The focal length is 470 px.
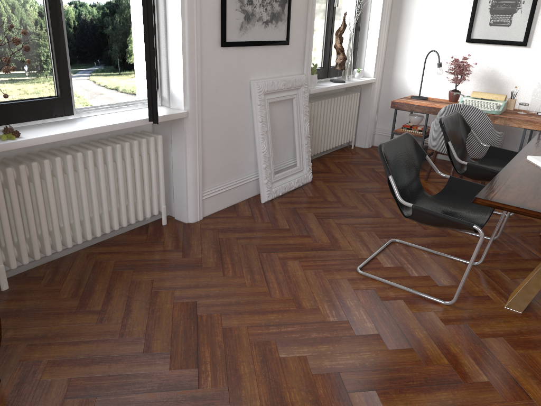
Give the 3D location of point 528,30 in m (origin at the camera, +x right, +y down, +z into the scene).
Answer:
(2.73, -1.93, 4.97)

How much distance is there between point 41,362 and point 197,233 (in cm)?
158

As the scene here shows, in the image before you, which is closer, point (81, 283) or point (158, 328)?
point (158, 328)

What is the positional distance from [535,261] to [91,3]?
5.94m

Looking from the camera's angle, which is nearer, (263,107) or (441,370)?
(441,370)

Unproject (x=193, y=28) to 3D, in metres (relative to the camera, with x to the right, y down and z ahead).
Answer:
(-0.53, -1.28, 3.25)

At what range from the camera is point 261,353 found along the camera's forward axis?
236cm

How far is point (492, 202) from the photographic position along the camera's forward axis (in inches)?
93.9

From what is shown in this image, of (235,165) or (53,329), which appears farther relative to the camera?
(235,165)

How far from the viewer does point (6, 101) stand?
105 inches

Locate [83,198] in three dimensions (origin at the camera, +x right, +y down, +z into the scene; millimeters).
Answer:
(-1221, -96, 3061)

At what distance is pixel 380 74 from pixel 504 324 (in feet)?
13.3

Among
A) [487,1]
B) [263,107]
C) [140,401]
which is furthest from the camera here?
[487,1]

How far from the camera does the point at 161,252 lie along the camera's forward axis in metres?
3.30

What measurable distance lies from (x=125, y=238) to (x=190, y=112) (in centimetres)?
105

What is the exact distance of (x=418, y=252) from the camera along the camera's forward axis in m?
3.48

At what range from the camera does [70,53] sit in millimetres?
6071

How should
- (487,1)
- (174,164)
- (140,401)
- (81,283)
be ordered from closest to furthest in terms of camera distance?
1. (140,401)
2. (81,283)
3. (174,164)
4. (487,1)

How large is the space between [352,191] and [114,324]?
9.25 ft

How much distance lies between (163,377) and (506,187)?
2056 mm

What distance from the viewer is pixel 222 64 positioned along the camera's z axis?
361 cm

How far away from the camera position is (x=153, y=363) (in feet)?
7.41

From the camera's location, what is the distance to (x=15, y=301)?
2679 millimetres
